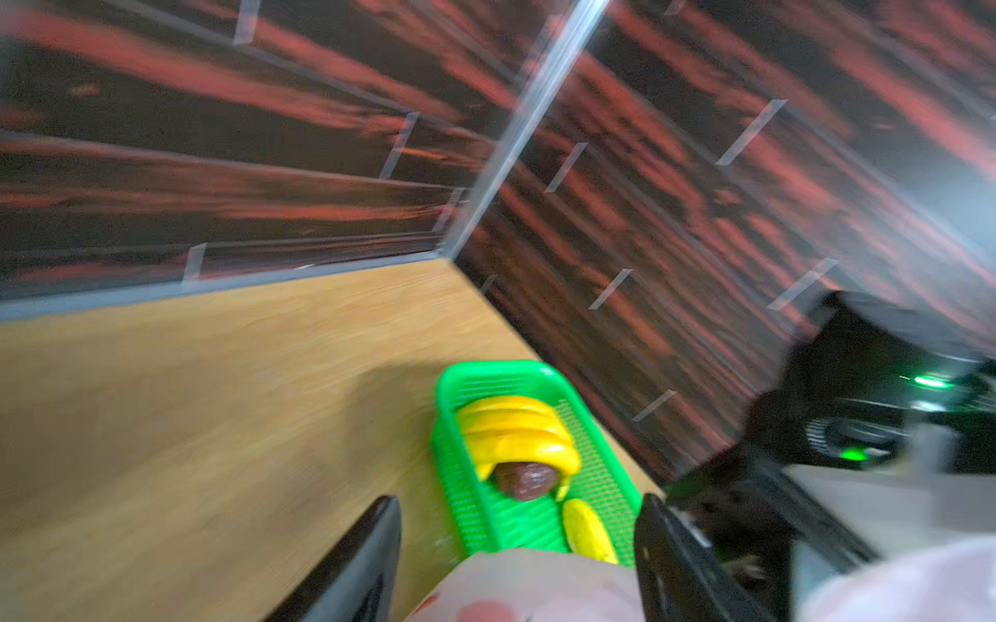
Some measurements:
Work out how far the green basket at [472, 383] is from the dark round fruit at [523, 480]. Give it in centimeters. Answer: Around 13.4 centimeters
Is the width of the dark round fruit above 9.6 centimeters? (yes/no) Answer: No
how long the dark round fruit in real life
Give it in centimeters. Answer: Around 8.1 centimeters
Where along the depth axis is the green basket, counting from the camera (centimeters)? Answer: Around 48.1 centimeters
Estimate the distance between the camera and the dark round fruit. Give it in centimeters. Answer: Around 43.8 centimeters
